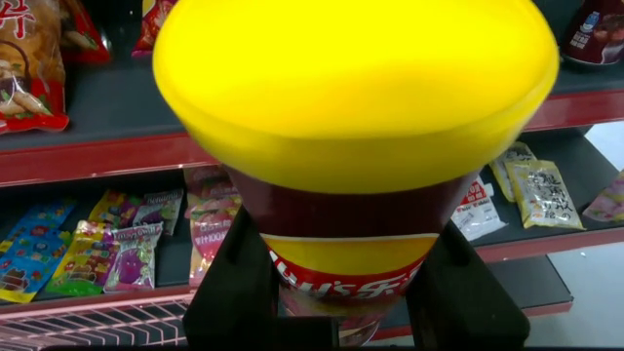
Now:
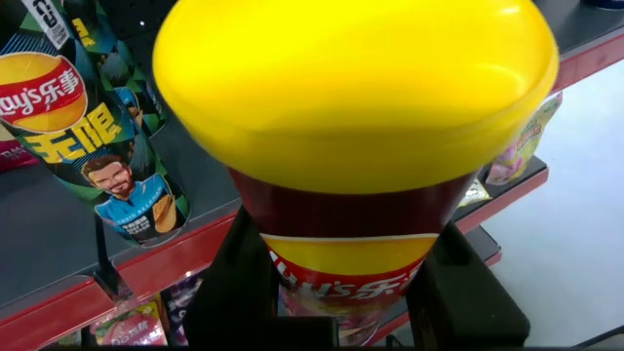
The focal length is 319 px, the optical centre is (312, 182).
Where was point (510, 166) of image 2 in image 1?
[619, 202]
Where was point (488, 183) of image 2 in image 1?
[585, 215]
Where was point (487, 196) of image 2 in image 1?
[580, 226]
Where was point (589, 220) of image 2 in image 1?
out of view
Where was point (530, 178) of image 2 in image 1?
out of view
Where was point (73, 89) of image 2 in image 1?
out of view
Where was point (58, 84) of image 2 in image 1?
out of view
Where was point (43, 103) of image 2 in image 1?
out of view
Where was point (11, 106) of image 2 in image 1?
out of view
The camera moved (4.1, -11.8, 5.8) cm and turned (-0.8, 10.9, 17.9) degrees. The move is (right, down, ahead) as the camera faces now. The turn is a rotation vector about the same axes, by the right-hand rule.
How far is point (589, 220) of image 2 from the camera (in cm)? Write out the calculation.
In image 1: out of view, so can't triangulate
Estimated depth ≈ 125.8 cm
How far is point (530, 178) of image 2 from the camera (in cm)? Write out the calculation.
In image 1: out of view, so can't triangulate
Estimated depth ≈ 81.2 cm
